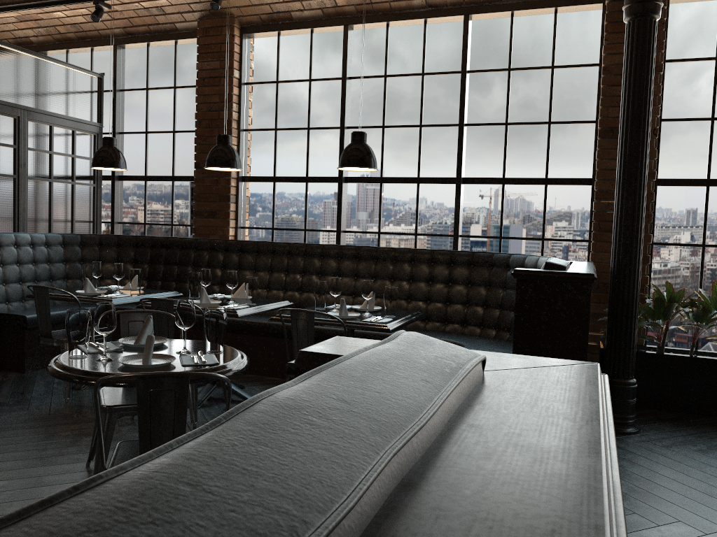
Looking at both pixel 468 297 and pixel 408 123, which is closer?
pixel 468 297

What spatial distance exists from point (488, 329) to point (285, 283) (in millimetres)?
2017

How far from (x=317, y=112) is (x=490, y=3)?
200 centimetres

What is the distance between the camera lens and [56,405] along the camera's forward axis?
4510 mm

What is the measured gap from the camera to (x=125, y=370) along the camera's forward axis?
97.3 inches

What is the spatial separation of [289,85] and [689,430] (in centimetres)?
492

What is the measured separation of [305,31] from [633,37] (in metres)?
3.46

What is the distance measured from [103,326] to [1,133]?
4.60 m

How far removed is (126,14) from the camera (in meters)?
6.91

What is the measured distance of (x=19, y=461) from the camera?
3.45 metres

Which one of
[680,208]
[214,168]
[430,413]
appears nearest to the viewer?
[430,413]

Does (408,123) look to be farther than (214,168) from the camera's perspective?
Yes

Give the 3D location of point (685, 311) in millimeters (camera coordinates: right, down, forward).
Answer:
(2616, 345, 4972)

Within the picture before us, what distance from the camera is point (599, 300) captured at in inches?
215

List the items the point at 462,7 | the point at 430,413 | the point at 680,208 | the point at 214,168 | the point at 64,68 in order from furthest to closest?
the point at 64,68 > the point at 462,7 > the point at 680,208 > the point at 214,168 > the point at 430,413

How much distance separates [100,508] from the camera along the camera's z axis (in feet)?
1.04

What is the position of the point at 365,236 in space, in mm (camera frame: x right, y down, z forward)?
(76, -329, 6409)

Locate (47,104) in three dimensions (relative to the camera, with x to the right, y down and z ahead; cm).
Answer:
(-332, -176, 664)

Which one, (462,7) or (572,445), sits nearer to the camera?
(572,445)

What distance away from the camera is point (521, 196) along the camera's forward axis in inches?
230

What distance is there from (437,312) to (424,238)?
98 cm

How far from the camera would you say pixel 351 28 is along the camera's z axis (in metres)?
6.36

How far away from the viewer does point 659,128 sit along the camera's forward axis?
17.5 ft
